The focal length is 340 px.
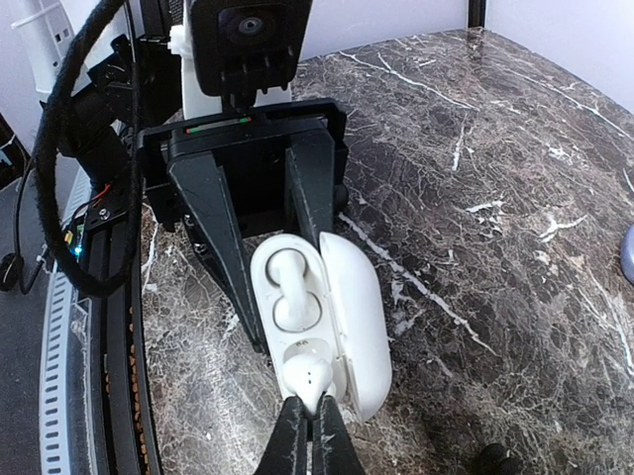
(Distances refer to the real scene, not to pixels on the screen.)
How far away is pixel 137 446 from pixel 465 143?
0.416 metres

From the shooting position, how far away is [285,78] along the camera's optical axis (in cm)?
11.0

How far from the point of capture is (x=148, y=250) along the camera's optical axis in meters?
0.313

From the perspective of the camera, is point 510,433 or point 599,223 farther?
point 599,223

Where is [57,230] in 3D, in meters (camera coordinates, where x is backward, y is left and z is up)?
(-0.087, 0.079, 0.003)

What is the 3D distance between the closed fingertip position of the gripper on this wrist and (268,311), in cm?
3.4

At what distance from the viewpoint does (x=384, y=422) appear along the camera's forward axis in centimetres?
18.7

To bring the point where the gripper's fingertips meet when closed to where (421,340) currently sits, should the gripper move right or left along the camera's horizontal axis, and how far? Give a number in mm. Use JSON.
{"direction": "right", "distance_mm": 77}

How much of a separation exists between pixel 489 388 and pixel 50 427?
34.6 centimetres

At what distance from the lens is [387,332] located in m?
0.224

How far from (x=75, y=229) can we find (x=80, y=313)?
0.139m

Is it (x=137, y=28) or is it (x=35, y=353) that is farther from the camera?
(x=35, y=353)

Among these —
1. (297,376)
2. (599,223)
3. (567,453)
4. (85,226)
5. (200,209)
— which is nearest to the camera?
(297,376)

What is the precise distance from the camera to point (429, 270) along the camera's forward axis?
24.9 cm

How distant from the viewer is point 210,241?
119 millimetres

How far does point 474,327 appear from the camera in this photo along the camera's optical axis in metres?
0.214

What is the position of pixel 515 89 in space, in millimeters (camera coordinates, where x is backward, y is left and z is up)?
(-395, -301, 215)

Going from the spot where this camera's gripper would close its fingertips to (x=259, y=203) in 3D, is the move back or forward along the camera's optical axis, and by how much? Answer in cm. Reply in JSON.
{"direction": "forward", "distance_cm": 7.4}

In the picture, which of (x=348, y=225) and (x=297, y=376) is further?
(x=348, y=225)

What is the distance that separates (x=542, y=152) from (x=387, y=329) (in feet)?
0.893

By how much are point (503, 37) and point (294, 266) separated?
2.383ft

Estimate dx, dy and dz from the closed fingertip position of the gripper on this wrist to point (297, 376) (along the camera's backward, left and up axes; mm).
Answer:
(-3, 3, 10)

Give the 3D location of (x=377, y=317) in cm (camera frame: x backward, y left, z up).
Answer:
(-9.8, -2.1, -2.3)

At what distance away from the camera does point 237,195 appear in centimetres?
15.8

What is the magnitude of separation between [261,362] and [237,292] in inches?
5.14

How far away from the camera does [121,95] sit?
0.671ft

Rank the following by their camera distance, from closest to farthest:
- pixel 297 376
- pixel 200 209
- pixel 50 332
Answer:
pixel 297 376
pixel 200 209
pixel 50 332
